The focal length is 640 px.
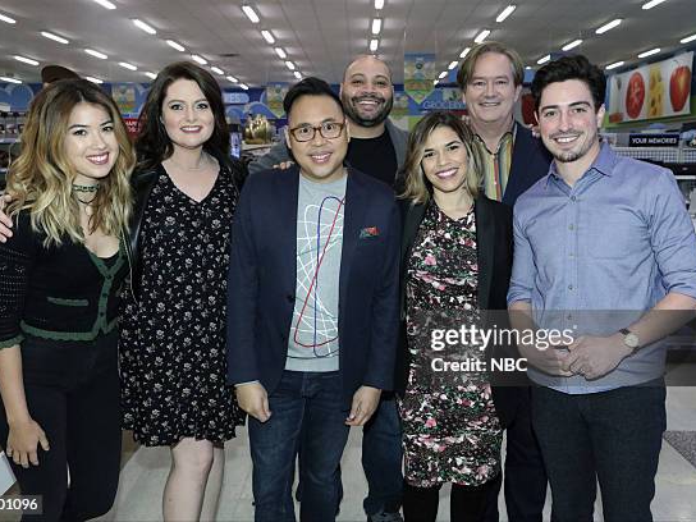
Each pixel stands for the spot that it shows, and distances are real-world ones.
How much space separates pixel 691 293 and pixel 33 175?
6.25 ft

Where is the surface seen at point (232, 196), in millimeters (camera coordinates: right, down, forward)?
(-402, -225, 2213)

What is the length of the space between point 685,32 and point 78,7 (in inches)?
507

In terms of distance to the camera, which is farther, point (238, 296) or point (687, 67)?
point (687, 67)

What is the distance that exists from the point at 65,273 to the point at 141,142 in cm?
54

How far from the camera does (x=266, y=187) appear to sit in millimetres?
2022

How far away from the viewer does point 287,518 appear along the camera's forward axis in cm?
215

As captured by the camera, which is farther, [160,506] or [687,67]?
[687,67]

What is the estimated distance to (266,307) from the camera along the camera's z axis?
201 cm

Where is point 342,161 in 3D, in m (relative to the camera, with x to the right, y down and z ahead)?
(-0.02, -0.32, 2.06)

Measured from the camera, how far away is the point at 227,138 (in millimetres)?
2336

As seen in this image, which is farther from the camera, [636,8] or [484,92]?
[636,8]

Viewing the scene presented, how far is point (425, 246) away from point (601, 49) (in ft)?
54.8

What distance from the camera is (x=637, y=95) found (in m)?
18.8

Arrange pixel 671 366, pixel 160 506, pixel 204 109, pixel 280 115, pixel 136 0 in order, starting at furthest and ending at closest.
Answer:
1. pixel 280 115
2. pixel 136 0
3. pixel 671 366
4. pixel 160 506
5. pixel 204 109

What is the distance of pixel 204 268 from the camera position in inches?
82.7

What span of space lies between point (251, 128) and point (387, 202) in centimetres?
464

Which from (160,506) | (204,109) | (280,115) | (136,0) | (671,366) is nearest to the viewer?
(204,109)

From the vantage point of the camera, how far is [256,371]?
2.02 m

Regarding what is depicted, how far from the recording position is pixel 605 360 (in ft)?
5.87

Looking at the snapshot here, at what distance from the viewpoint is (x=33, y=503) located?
6.48 ft

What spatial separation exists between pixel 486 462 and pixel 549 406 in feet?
1.10

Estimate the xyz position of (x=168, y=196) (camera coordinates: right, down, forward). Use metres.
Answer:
(-0.59, -0.21, 2.10)
